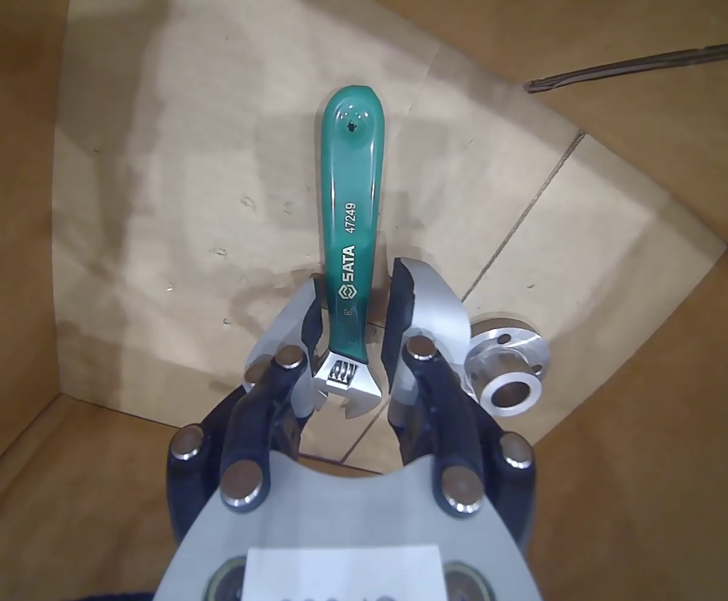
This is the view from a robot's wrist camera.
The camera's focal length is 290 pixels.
Q: I'd like to know which is nearer the camera: the point at (139, 161) or the point at (580, 73).
[a] the point at (580, 73) [b] the point at (139, 161)
A: a
Q: The point at (598, 313) to the point at (513, 396), how far?
[a] 90 millimetres [b] 63 millimetres [c] 44 millimetres
A: b
Q: Depth of the point at (513, 396) from the viewer?
[a] 259 millimetres [b] 146 millimetres [c] 458 millimetres [d] 83 millimetres
A: b
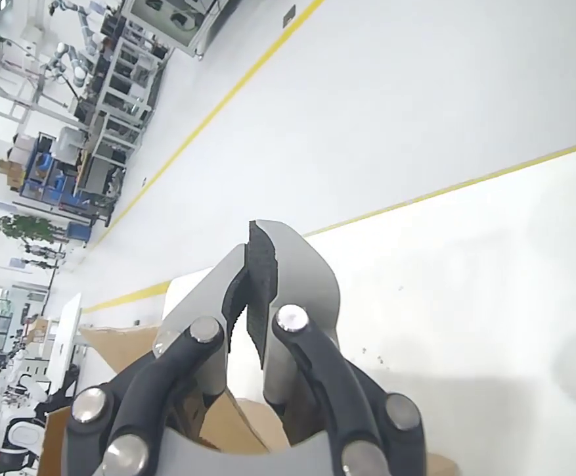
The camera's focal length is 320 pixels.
Q: I'd like to know which is nearer the camera: the point at (465, 249) or the point at (10, 254).
[a] the point at (10, 254) [b] the point at (465, 249)
A: b
Q: The point at (168, 256) to the point at (10, 254), how far?
[a] 57592 millimetres [b] 26973 millimetres [c] 12633 millimetres [d] 5917 millimetres
A: d
Q: Depth of the point at (190, 125) from the viewer?
[a] 5768 millimetres [b] 3048 millimetres
A: b
